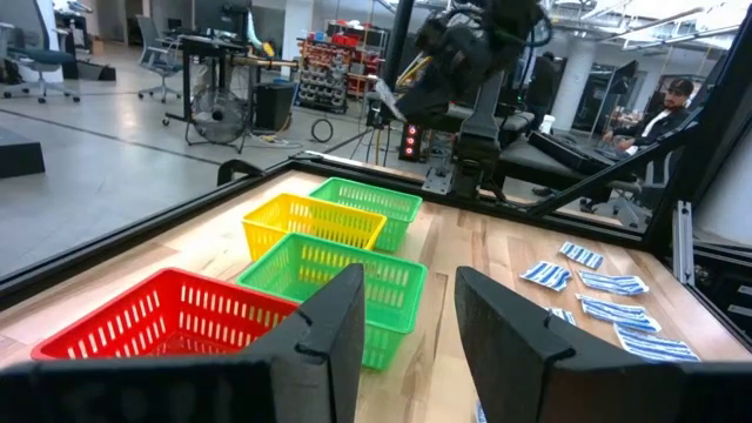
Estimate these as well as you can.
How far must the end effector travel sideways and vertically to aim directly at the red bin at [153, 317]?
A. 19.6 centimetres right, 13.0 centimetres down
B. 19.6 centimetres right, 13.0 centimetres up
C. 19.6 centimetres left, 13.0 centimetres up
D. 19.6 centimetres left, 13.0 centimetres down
D

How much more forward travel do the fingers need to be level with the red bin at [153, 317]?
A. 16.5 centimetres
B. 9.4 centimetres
A

